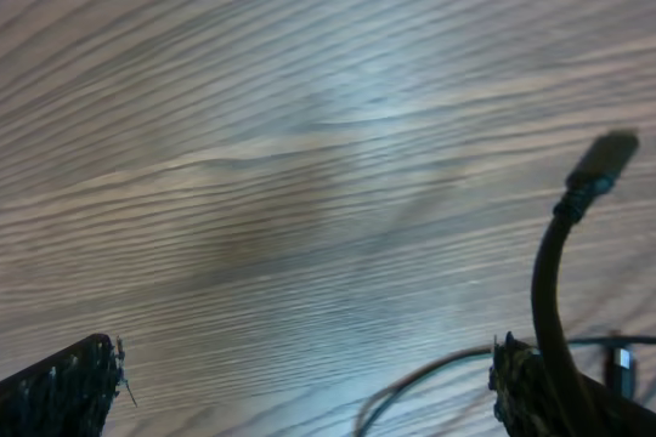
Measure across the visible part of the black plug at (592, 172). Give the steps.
Actual size ≈ 2.4 cm
Opposite edges: (580, 163), (611, 186)
Size in pixels = √((611 - 580)² + (186 - 163)²) = 39 px
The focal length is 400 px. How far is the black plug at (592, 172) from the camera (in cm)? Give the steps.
Distance from the camera = focal length · actual size / size in pixels = 400 · 2.4 / 39 = 24.6 cm
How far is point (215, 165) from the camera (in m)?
0.237
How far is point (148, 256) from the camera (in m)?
0.248
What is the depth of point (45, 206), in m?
0.245
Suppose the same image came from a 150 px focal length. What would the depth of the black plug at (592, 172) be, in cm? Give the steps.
Distance from the camera = focal length · actual size / size in pixels = 150 · 2.4 / 39 = 9.2 cm
